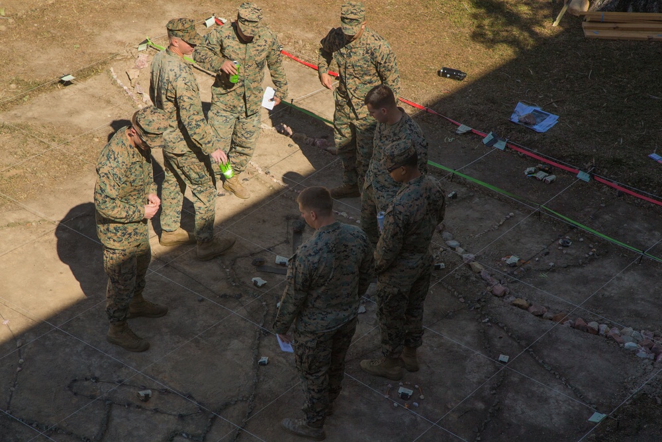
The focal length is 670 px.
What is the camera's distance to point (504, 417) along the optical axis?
5.55m

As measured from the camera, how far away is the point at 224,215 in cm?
798

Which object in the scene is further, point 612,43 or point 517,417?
point 612,43

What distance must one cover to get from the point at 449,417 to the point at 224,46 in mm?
4810

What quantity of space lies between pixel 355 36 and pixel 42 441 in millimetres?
5084

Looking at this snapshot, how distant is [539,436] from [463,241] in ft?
8.71

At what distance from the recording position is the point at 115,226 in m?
5.67

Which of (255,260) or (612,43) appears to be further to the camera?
(612,43)

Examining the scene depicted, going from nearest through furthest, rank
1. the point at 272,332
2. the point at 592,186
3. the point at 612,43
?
the point at 272,332 < the point at 592,186 < the point at 612,43

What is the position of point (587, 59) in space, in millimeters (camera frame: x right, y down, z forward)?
(4225, -2650, 11109)

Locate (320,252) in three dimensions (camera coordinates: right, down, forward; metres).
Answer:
(-0.07, 0.21, 4.50)

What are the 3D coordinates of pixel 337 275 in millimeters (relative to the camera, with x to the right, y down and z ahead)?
(43, 373, 4637)

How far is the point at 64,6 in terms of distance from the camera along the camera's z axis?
41.4ft

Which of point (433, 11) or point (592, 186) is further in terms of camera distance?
point (433, 11)

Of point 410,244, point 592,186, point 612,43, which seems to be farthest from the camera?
point 612,43

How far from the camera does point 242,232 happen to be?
770 cm

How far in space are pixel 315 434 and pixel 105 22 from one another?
953 cm

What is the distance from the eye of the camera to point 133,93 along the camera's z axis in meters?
10.2

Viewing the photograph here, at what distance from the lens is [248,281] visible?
6988mm

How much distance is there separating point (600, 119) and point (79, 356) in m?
7.58

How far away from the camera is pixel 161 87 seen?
6.66m

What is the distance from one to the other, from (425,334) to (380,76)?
3.06m

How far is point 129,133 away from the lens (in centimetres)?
558
